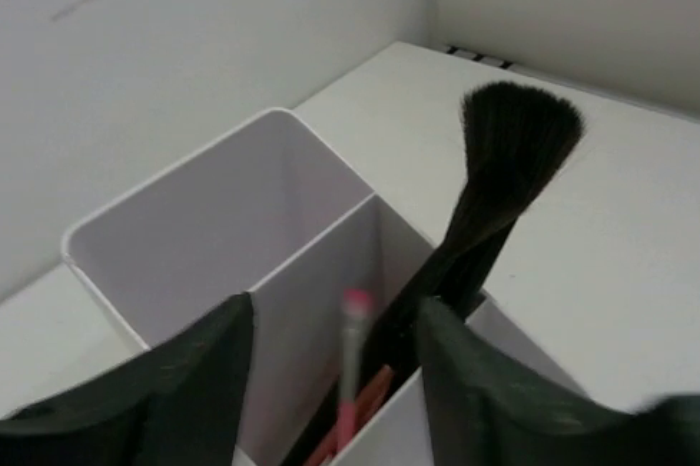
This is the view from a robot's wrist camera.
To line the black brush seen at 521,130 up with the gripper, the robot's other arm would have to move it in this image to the left.
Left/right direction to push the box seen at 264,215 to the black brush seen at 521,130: right.
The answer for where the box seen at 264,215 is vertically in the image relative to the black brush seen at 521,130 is down.
